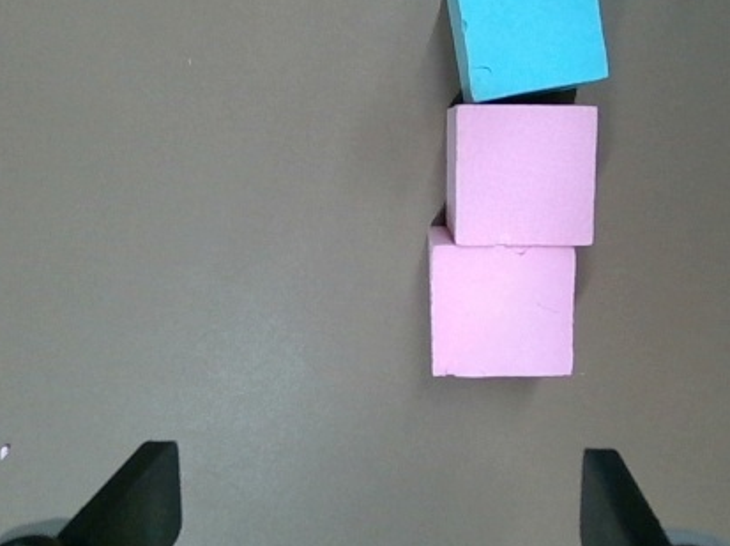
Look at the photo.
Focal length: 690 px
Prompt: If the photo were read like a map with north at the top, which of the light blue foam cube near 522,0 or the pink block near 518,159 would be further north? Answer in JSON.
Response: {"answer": "the light blue foam cube"}

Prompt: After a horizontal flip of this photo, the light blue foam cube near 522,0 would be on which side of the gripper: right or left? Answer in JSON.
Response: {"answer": "left"}

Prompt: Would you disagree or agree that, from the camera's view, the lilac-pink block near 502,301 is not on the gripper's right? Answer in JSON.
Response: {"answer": "disagree"}

